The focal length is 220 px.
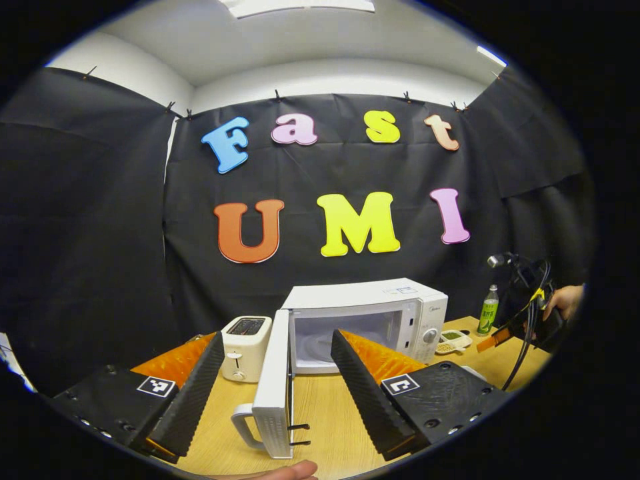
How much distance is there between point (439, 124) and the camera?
0.93m

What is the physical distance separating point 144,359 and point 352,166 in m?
1.36

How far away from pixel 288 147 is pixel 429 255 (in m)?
0.84

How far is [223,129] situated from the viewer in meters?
0.90

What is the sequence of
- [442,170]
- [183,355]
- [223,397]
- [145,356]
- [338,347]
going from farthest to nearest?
1. [442,170]
2. [145,356]
3. [223,397]
4. [338,347]
5. [183,355]

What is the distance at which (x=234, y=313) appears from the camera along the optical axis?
0.81 m

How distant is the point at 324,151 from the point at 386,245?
1.814 ft

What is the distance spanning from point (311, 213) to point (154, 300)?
0.81 meters

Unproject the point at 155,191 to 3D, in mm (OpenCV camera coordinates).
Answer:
(-731, -263, 732)

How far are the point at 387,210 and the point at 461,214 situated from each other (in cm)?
39.7

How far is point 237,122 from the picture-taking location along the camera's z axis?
0.91m

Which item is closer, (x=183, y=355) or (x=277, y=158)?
(x=183, y=355)

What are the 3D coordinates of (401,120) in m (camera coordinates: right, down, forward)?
(0.477, -0.729, 0.938)

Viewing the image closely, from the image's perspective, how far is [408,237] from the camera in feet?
2.84

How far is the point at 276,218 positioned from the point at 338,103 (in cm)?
80.8

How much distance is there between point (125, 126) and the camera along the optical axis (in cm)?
51.4

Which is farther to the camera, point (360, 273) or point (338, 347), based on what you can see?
point (360, 273)

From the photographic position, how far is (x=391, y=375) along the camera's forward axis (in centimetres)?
8.2

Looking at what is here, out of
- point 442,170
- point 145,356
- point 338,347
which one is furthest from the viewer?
point 442,170

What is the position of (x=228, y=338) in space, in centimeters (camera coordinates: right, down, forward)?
(-20.0, 25.8, 40.7)

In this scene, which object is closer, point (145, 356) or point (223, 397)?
point (223, 397)

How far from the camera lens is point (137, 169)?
62.9 centimetres

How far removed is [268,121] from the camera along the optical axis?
924 mm
